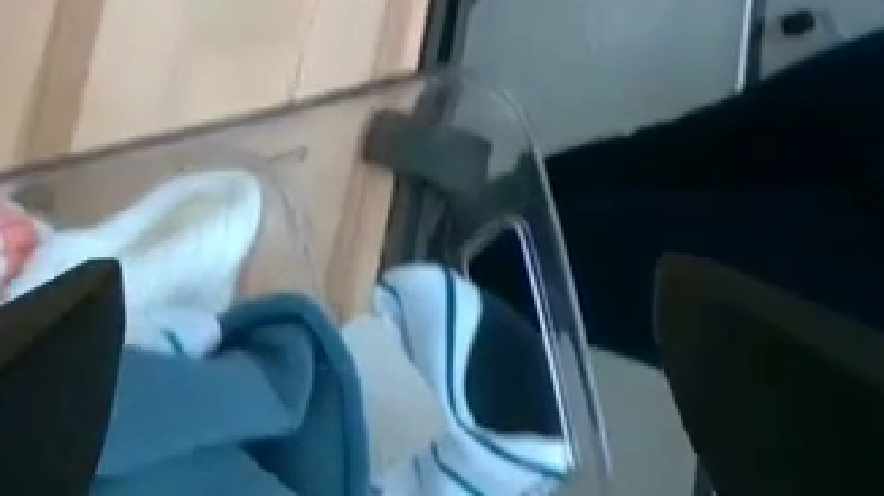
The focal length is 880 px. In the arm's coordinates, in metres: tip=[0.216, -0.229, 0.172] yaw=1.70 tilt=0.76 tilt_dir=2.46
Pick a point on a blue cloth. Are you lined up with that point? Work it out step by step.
Blue cloth: pixel (237, 432)
Spot straight below the gripper: (5, 287)
Error right in the image ≈ 0.023 m
Error up in the image ≈ -0.029 m
Image right, in the arm's axes = (cos(yaw), sin(yaw)) = (cos(1.70), sin(1.70)) = (-0.129, 0.992)
Image up, in the arm's axes = (-sin(yaw), cos(yaw)) = (-0.992, -0.129)
Move = error right × image right + error up × image up = 0.023 × (-0.129, 0.992) + (-0.029) × (-0.992, -0.129) = (0.026, 0.027) m
New position = tip + move = (0.216, -0.229) + (0.026, 0.027) = (0.242, -0.202) m
Length of the move = √(0.026² + 0.027²) = 0.037 m
Lined up (within 0.02 m)? 0.037 ≥ 0.02, so no
